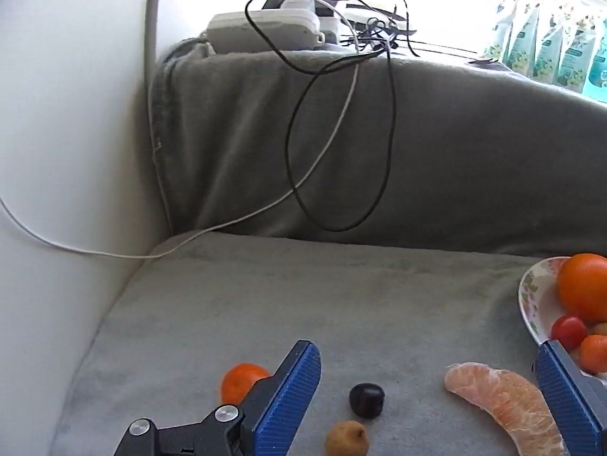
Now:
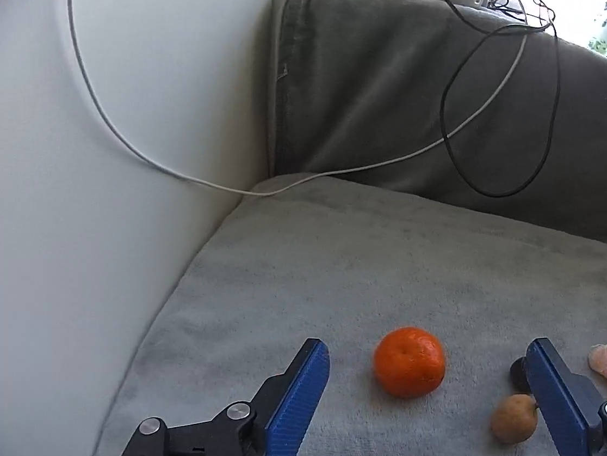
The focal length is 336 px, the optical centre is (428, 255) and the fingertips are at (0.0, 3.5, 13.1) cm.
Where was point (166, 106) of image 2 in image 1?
[62, 197]
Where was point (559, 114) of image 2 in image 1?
[401, 135]
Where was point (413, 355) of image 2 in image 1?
[241, 388]
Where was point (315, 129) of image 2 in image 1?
[194, 191]
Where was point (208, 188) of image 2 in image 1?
[109, 258]
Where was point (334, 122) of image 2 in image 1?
[209, 182]
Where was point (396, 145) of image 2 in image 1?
[265, 192]
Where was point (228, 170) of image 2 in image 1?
[127, 240]
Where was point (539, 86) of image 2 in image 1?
[377, 112]
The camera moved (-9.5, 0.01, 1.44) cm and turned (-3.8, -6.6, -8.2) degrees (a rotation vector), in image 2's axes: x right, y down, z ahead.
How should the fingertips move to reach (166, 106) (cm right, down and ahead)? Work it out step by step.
In image 1: (62, 197)
Lens distortion: too large to triangulate
Estimated depth ≈ 14.8 cm
Right of the camera ≈ -16.6 cm
Down from the camera ≈ -9.4 cm
Offset = (right, down, depth) - fingertips = (-16.6, -9.4, 14.8) - (0.0, 3.5, 13.1) = (-16.6, -12.9, 1.7) cm
Between the fingers? no
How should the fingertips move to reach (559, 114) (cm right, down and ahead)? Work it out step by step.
In image 1: (401, 135)
Lens distortion: too large to triangulate
Estimated depth ≈ 28.7 cm
Right of the camera ≈ 12.7 cm
Down from the camera ≈ -13.6 cm
Offset = (right, down, depth) - fingertips = (12.7, -13.6, 28.7) - (0.0, 3.5, 13.1) = (12.7, -17.1, 15.6) cm
Between the fingers? no
